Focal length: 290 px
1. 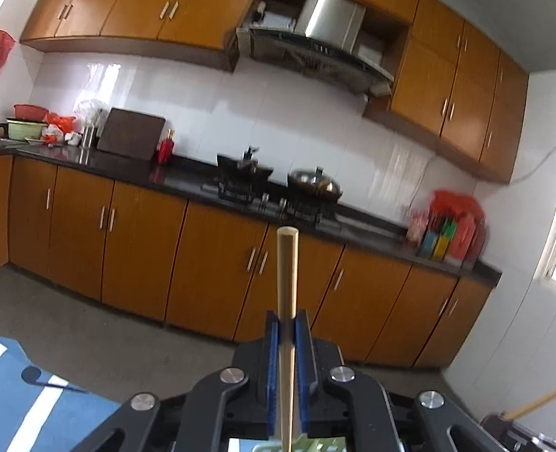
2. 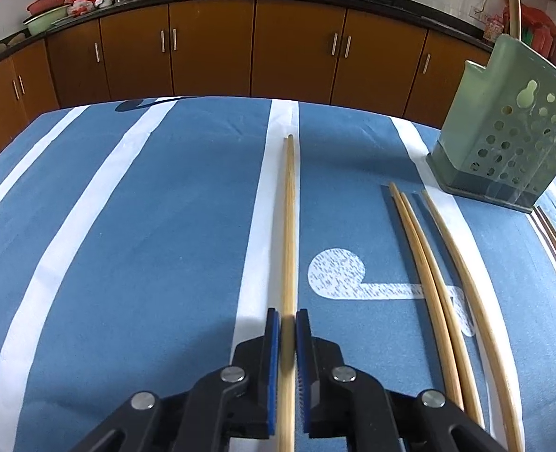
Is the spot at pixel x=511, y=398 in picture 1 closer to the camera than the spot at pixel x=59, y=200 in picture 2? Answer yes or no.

No.

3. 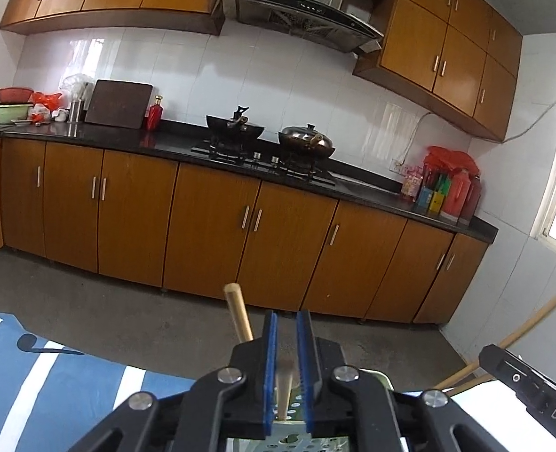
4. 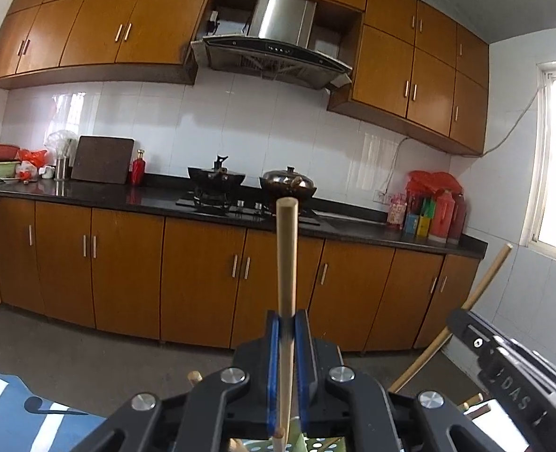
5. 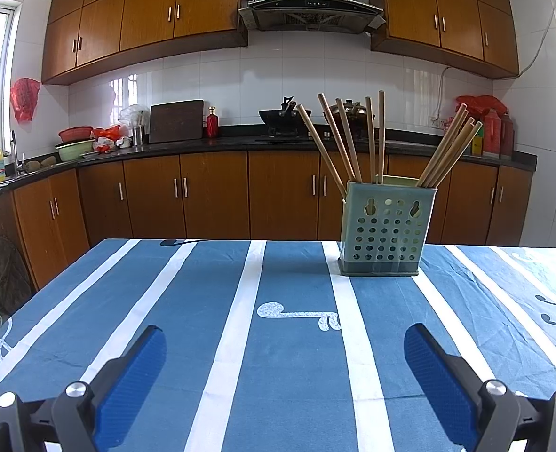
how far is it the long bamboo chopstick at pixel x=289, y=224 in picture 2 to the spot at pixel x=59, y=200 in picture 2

18 cm.

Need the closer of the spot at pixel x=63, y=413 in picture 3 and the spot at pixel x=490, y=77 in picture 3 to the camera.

The spot at pixel x=63, y=413 in picture 3.

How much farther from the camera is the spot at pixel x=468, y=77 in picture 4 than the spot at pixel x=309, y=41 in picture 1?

32 cm.

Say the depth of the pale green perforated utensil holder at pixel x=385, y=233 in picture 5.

40 cm.

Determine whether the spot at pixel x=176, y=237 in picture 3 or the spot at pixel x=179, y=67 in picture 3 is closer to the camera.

The spot at pixel x=176, y=237 in picture 3.

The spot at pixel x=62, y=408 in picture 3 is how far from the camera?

22 cm.

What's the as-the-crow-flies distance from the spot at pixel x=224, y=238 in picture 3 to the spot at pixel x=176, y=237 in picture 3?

23 cm.

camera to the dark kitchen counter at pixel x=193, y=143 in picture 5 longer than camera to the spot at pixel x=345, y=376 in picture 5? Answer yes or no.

Yes.

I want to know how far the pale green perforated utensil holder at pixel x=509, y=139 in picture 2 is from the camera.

17 cm.

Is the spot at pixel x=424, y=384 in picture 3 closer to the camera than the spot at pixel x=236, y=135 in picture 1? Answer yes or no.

Yes.

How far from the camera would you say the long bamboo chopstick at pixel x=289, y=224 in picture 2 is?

17 cm.

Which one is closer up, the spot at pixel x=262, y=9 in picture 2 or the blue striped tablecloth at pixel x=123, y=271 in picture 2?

The blue striped tablecloth at pixel x=123, y=271 in picture 2.

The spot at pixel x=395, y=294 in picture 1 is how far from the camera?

146 cm.

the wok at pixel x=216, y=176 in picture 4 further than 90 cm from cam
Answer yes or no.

Yes.

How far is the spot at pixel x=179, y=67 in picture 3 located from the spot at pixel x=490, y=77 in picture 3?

207 cm.

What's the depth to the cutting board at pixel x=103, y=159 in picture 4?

159 cm.

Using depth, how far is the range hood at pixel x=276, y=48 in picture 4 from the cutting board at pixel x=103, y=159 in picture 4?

124 cm.

